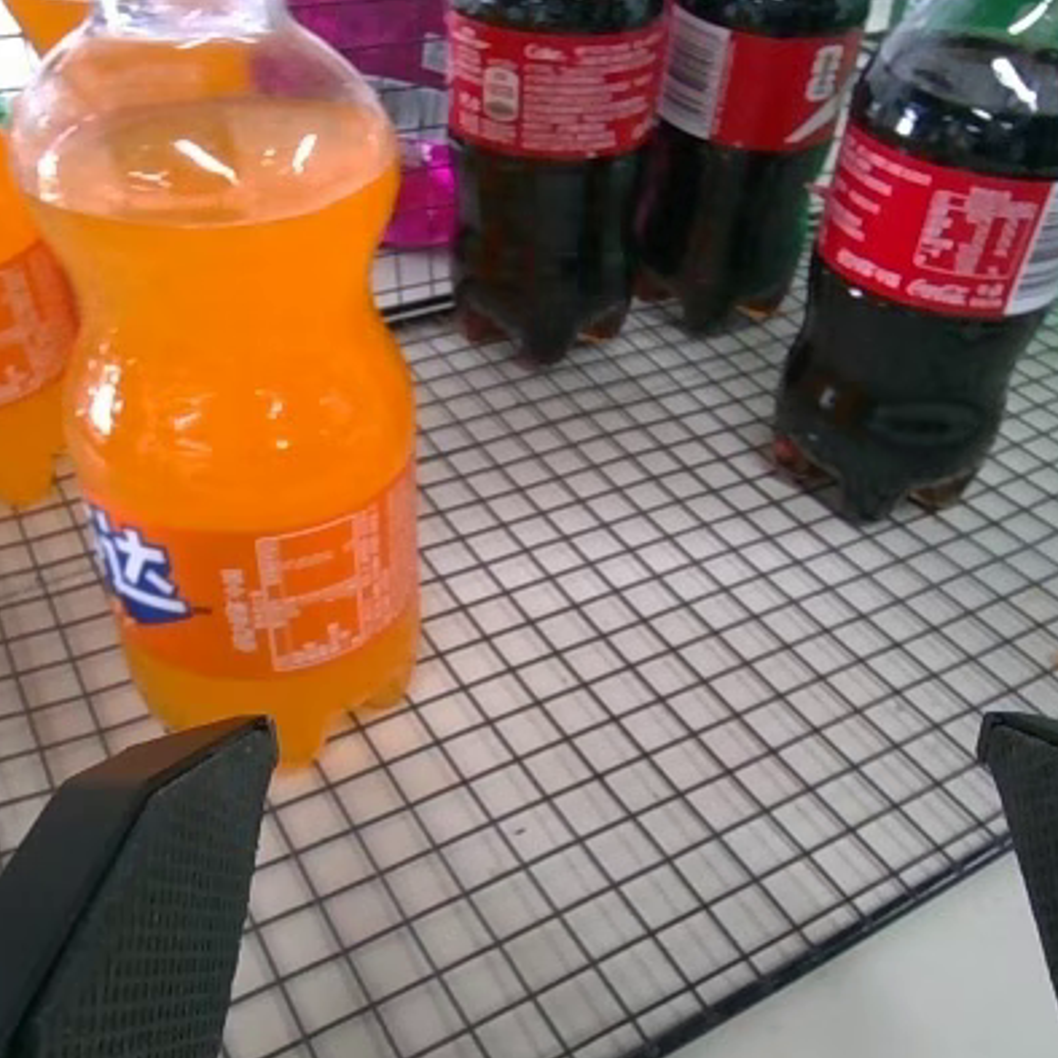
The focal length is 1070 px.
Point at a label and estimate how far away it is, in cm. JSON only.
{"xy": [530, 95], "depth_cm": 28.2}
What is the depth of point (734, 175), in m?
0.32
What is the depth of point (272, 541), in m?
0.18
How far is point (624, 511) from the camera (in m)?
0.30
